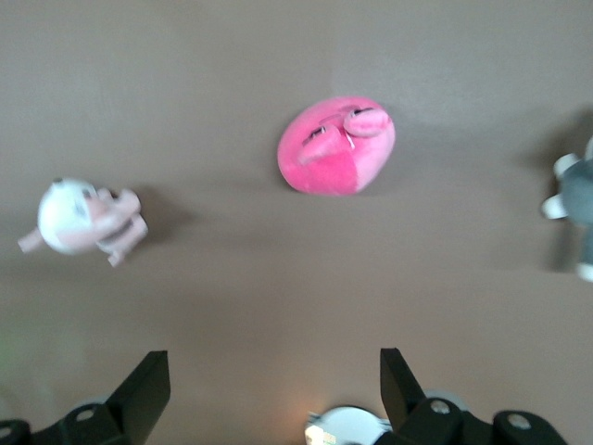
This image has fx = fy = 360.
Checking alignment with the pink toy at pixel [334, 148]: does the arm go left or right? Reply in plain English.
To reach the pink toy at pixel [334, 148], the hand has to go right.
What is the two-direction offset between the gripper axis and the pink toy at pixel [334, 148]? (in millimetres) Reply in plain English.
To line the gripper up with the pink toy at pixel [334, 148] in its own frame, it should move 64 millimetres right and 124 millimetres up.
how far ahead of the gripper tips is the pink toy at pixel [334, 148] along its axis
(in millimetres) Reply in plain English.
To be level with the pink toy at pixel [334, 148], the gripper must still advance 346 millimetres.
